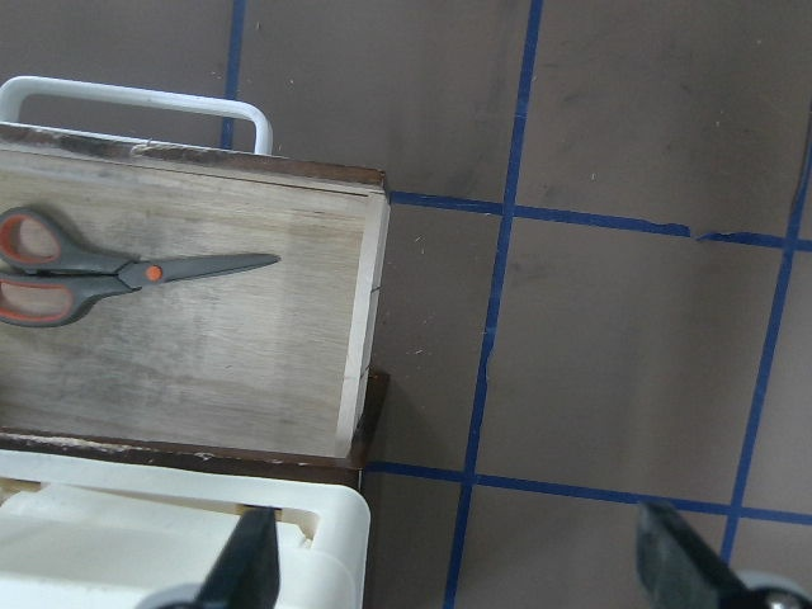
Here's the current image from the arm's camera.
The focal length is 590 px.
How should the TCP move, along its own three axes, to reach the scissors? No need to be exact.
left 23 centimetres, up 5 centimetres, forward 22 centimetres
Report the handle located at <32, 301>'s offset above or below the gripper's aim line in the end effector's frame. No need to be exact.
up 4 centimetres
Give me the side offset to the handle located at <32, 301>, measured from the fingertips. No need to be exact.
left 27 centimetres
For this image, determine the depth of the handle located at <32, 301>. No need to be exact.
39 centimetres
